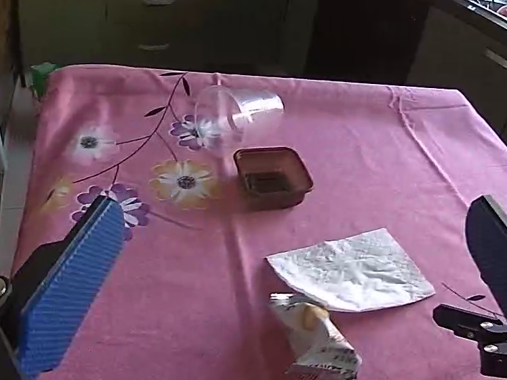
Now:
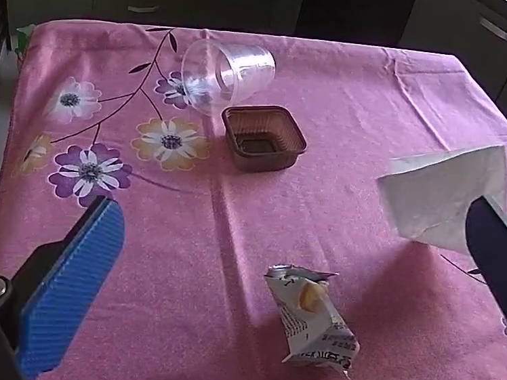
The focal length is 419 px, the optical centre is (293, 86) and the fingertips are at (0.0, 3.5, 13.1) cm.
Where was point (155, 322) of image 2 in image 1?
[171, 349]
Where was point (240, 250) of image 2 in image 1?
[251, 284]
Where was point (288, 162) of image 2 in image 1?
[296, 200]
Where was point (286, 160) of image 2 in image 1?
[294, 198]
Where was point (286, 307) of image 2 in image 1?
[291, 330]
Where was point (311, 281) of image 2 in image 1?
[312, 305]
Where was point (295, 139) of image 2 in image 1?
[302, 178]
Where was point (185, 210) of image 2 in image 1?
[199, 246]
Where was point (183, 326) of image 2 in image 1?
[197, 352]
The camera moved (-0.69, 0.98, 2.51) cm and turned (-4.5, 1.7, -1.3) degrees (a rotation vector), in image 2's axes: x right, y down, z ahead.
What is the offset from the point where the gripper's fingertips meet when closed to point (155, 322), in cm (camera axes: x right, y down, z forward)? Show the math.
Same point in image 1: (171, 349)
Lens distortion: too large to triangulate
Estimated depth ≈ 22.7 cm
Right of the camera ≈ -8.9 cm
Down from the camera ≈ 15.2 cm
Offset = (right, down, depth) - fingertips = (-8.9, 15.2, 22.7) - (0.0, 3.5, 13.1) = (-8.9, 11.7, 9.6) cm
Between the fingers? no
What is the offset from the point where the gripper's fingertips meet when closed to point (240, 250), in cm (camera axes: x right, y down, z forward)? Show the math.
Same point in image 1: (251, 284)
Lens distortion: too large to triangulate
Estimated depth ≈ 29.4 cm
Right of the camera ≈ -3.9 cm
Down from the camera ≈ 12.3 cm
Offset = (right, down, depth) - fingertips = (-3.9, 12.3, 29.4) - (0.0, 3.5, 13.1) = (-3.9, 8.8, 16.3) cm
Between the fingers? no
